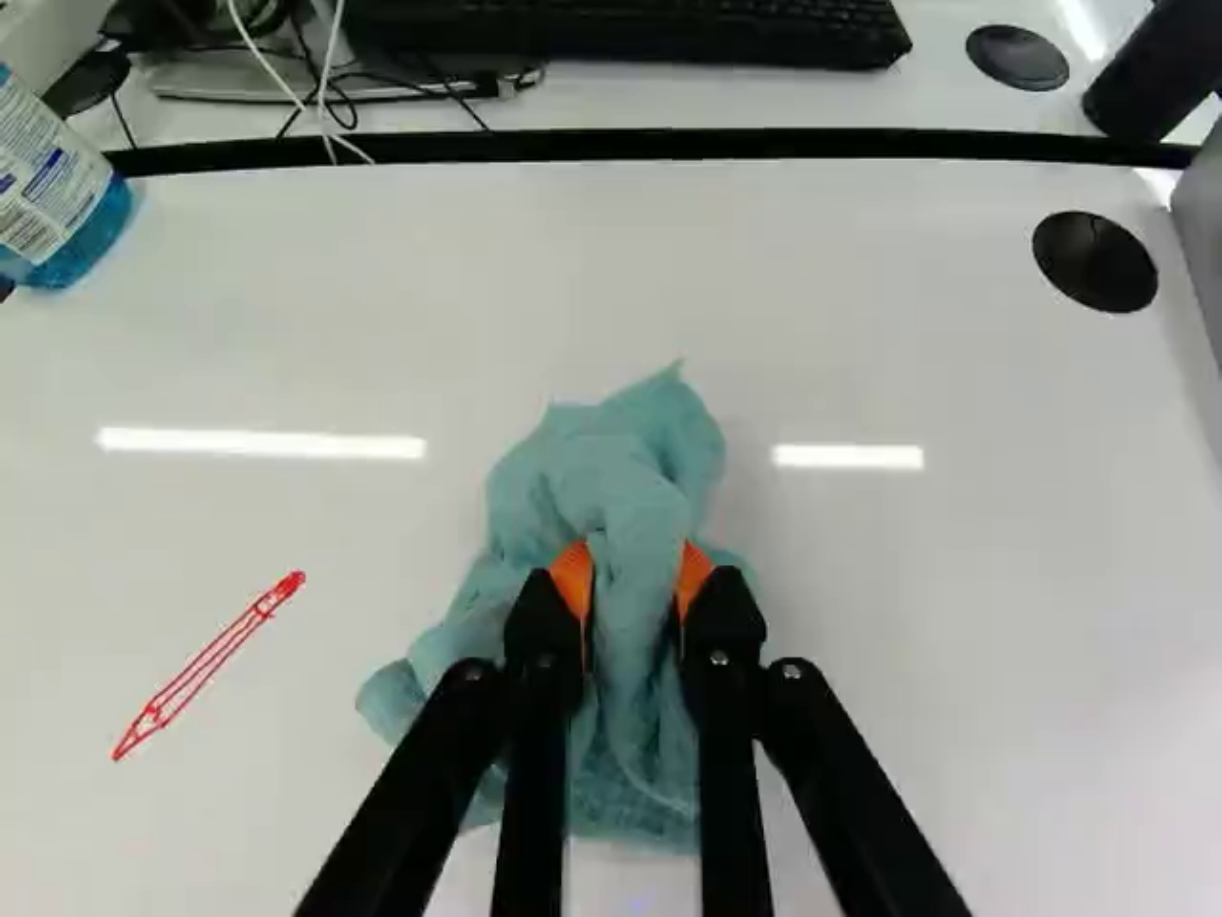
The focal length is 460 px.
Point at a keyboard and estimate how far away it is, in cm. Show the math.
Location: (778, 33)
Edge pixels: (350, 35), (907, 35)
Size in the image = 907 − 350 = 557 px
Actual size ≈ 43.0 cm
Distance from the camera = focal length × actual size / size in the image = 460 × 43.0 / 557 = 35.5 cm
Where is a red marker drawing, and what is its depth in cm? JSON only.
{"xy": [188, 682], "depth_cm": 22.6}
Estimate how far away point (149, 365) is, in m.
0.29
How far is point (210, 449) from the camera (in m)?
0.27
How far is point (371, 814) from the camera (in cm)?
8.9
